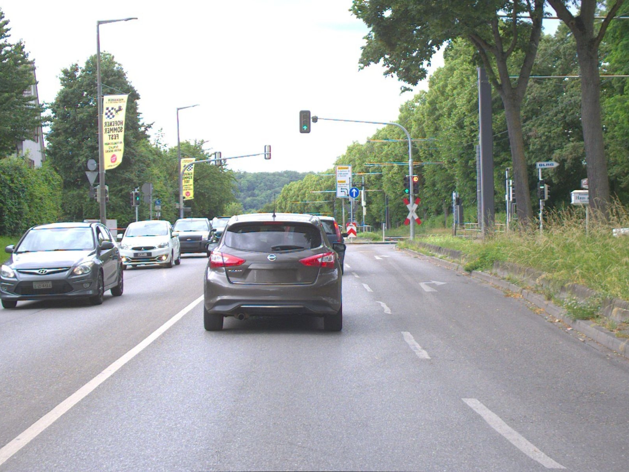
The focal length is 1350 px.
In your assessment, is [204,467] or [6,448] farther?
[6,448]

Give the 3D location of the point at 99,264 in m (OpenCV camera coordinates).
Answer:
(-3.85, 0.51, 24.09)

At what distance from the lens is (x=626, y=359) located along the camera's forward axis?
14436 mm

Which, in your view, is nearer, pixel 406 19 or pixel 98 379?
pixel 98 379

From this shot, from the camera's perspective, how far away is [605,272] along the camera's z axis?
70.1 ft

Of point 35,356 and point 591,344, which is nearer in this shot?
point 35,356

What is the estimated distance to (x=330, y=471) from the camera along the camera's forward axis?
7951mm

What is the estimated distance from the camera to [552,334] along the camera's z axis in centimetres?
1729

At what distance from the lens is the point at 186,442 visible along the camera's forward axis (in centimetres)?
892

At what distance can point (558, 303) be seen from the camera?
2124 centimetres

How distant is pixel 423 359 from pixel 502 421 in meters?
4.05

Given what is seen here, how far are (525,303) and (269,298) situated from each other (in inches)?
317

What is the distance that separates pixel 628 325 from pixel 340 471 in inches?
359

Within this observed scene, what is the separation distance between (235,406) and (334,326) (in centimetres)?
633

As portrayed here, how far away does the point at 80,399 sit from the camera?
434 inches

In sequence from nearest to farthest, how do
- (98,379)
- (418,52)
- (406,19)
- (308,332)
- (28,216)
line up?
(98,379)
(308,332)
(406,19)
(418,52)
(28,216)

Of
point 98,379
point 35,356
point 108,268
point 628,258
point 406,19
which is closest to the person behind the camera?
point 98,379

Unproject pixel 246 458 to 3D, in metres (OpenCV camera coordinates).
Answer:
(-0.41, 1.35, 8.25)

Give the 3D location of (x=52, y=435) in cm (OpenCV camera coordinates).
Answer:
(-179, 135, 919)

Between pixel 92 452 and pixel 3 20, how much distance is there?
4997 centimetres

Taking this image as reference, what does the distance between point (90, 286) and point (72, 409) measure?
1362 centimetres

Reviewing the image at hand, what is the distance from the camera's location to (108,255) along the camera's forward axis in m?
24.5

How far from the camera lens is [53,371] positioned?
13.1 meters
